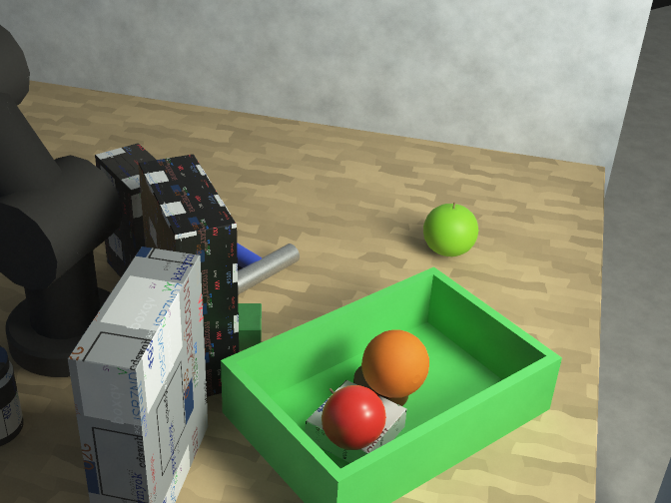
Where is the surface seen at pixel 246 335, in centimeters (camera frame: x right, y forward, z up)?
(-10.4, 108.4, -9.8)

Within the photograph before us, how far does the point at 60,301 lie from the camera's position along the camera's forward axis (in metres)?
1.02

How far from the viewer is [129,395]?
75.1 centimetres

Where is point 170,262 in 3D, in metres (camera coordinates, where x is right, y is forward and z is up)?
(-0.152, 0.854, -0.011)

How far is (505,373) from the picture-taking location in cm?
106.5

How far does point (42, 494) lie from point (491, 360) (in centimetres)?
50.9

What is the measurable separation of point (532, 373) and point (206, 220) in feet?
1.22

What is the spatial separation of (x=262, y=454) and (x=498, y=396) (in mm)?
249

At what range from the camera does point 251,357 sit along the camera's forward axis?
98.0cm

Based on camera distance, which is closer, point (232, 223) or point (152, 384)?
point (152, 384)

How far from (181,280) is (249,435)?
0.731 ft

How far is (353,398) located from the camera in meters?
0.90

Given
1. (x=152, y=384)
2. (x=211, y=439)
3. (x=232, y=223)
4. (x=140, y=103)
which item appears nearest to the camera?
(x=152, y=384)

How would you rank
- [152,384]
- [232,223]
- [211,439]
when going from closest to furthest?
[152,384]
[232,223]
[211,439]

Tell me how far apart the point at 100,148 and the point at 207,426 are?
0.66 metres

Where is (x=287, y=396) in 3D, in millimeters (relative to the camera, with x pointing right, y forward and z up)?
(-54, 1033, -161)

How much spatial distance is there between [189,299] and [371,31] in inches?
29.95

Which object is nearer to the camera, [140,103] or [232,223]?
[232,223]

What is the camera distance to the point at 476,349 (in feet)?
3.59

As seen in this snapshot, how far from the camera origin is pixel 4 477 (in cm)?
92.2

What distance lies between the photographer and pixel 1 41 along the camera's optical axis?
0.95m

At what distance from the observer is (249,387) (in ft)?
3.08
